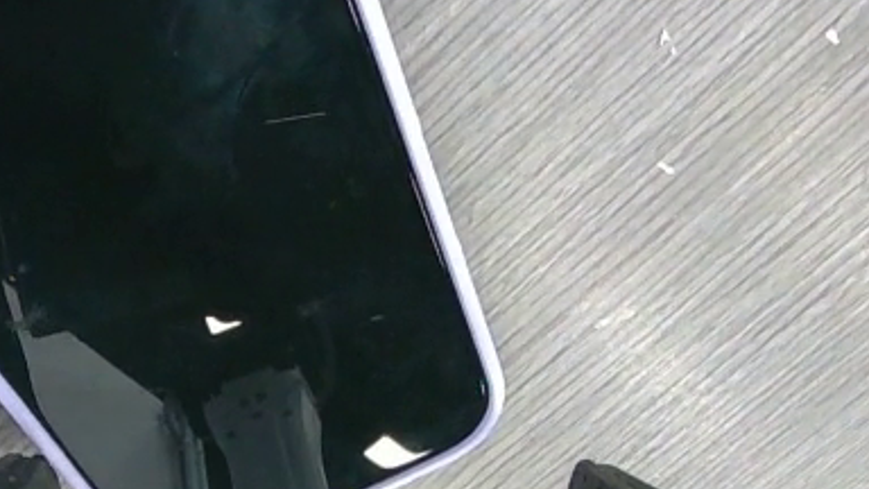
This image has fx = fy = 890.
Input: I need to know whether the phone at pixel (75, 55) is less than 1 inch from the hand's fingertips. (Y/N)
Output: N
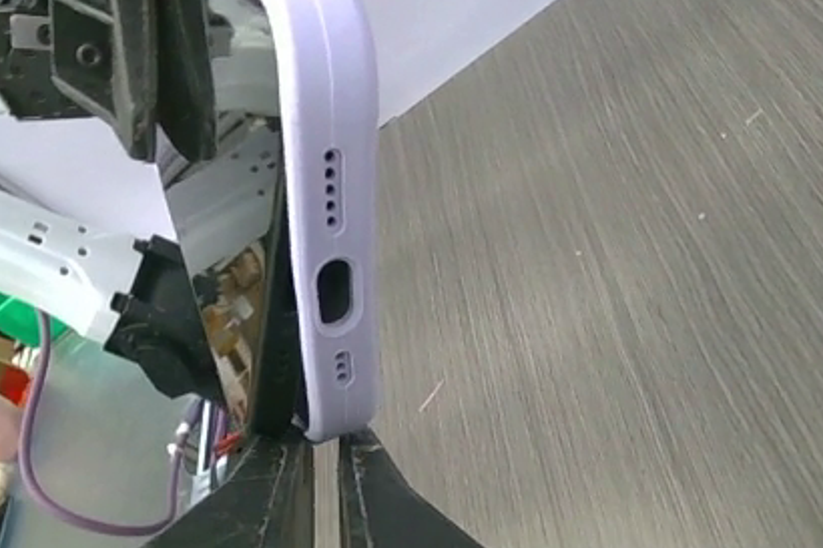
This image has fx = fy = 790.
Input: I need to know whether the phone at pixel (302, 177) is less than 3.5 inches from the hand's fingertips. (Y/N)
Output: Y
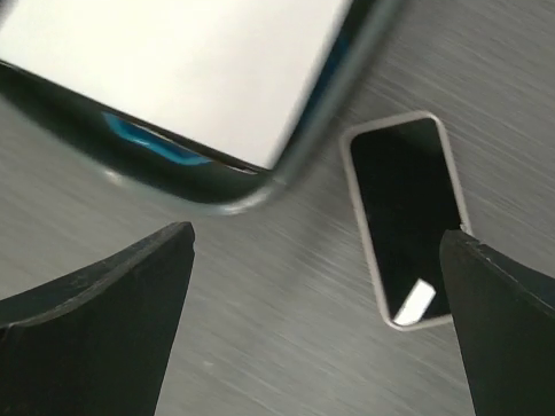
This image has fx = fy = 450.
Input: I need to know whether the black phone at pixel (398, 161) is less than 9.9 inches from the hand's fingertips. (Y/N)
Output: Y
